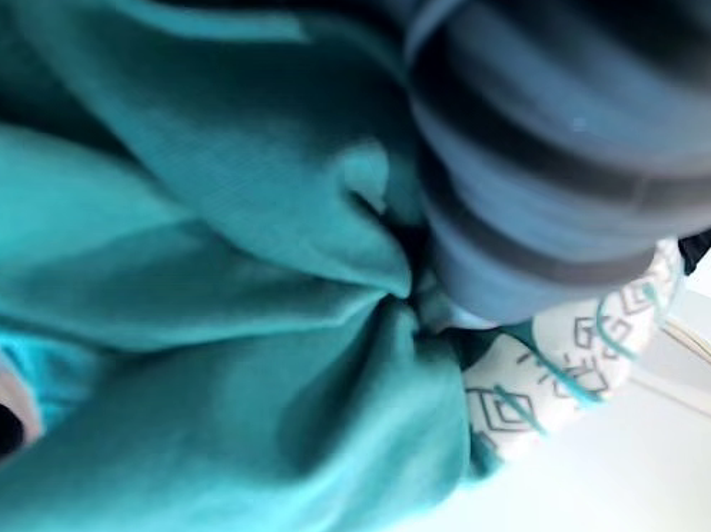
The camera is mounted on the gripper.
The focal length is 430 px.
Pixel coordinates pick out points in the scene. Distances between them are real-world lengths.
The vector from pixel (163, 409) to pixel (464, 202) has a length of 2.8 in.
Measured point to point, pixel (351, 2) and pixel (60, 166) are 2.4 in apart.
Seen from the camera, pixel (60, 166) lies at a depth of 3.3 in.
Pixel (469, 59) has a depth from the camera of 2.5 in.
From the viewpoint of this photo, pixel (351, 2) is 3.0 in away.
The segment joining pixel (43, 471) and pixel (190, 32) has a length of 3.5 in.
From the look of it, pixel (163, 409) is 3.6 in from the camera.
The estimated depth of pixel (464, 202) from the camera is 3.1 in.
